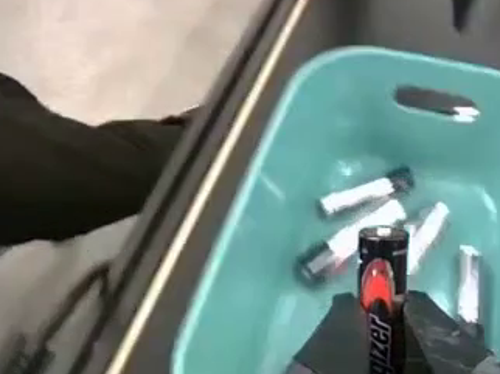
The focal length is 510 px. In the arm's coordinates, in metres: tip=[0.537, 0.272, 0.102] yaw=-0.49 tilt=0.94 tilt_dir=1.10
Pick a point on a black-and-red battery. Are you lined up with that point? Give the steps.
Black-and-red battery: pixel (379, 325)
Where the gripper would land if lowered vertically: (366, 320)
Gap right in the picture: about 0.001 m
Gap up in the picture: about -0.008 m
Picture right, in the arm's axes = (cos(yaw), sin(yaw)) = (cos(-0.49), sin(-0.49)) = (0.882, -0.471)
Picture up, in the arm's axes = (-sin(yaw), cos(yaw)) = (0.471, 0.882)
Move = gap right * picture right + gap up * picture up = 0.001 * (0.882, -0.471) + (-0.008) * (0.471, 0.882) = (-0.003, -0.008) m
Goal = tip + move = (0.537, 0.272) + (-0.003, -0.008) = (0.534, 0.264) m
Distance to move = sqrt((-0.003)^2 + (-0.008)^2) = 0.009 m
Lined up (within 0.02 m)? 0.009 < 0.02, so yes
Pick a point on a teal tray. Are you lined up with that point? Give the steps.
Teal tray: pixel (278, 199)
Where the gripper would land if lowered vertically: (366, 320)
Gap right in the picture: about -0.026 m
Gap up in the picture: about 0.069 m
Picture right, in the arm's axes = (cos(yaw), sin(yaw)) = (cos(-0.49), sin(-0.49)) = (0.882, -0.471)
Picture up, in the arm's axes = (-sin(yaw), cos(yaw)) = (0.471, 0.882)
Move = gap right * picture right + gap up * picture up = -0.026 * (0.882, -0.471) + 0.069 * (0.471, 0.882) = (0.010, 0.073) m
Goal = tip + move = (0.537, 0.272) + (0.010, 0.073) = (0.547, 0.345) m
Distance to move = sqrt(0.010^2 + 0.073^2) = 0.074 m
Lined up (within 0.02 m)? 0.074 >= 0.02, so no
